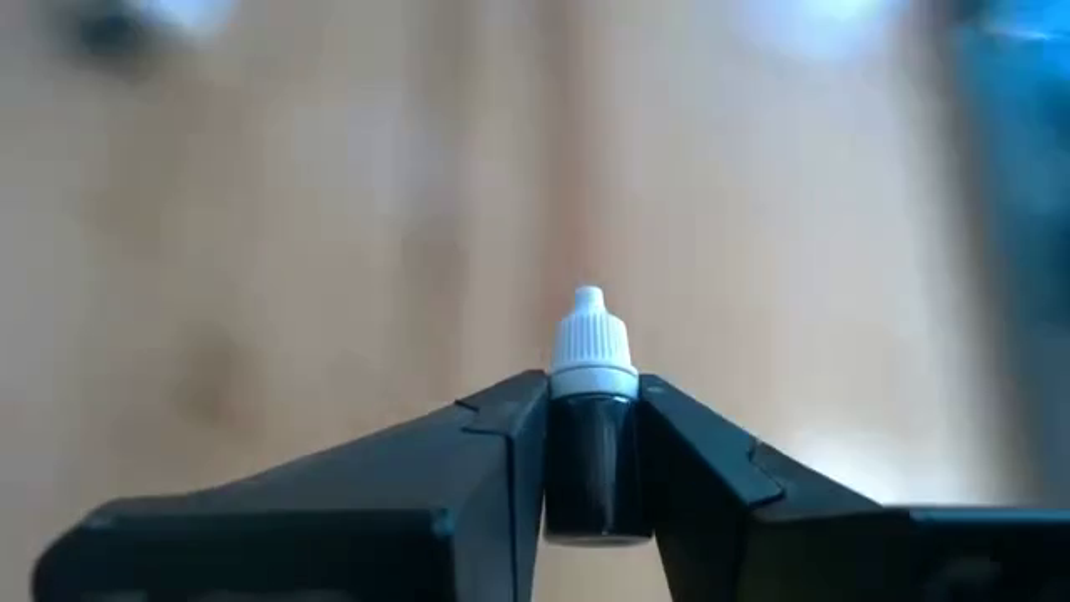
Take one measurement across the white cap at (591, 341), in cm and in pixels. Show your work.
Actual span ≈ 1.3 cm
Endpoints: (555, 341), (627, 341)
Apparent span = 627 - 555 = 72 px
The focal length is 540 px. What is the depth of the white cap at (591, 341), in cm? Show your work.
Depth = focal length · actual span / apparent span = 540 · 1.3 / 72 = 9.8 cm
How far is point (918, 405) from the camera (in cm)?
31.9
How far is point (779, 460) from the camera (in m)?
0.069
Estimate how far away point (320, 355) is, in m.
0.194
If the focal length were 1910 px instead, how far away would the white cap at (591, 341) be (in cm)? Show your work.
Depth = focal length · actual span / apparent span = 1910 · 1.3 / 72 = 34.5 cm
